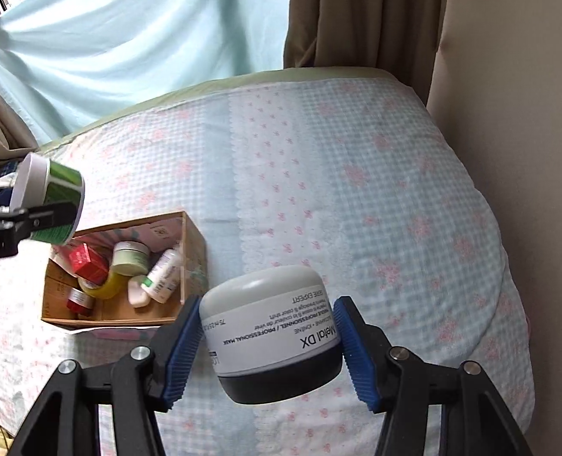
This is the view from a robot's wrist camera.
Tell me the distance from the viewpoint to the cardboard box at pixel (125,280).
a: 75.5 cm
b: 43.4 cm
b
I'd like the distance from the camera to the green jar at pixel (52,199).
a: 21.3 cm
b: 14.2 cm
b
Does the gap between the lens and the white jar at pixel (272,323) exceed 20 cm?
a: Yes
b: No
b
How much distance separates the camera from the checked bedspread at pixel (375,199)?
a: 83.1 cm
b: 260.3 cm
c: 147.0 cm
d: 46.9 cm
d
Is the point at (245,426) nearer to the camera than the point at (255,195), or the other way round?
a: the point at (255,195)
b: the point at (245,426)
b
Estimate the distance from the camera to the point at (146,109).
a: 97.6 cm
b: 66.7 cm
b
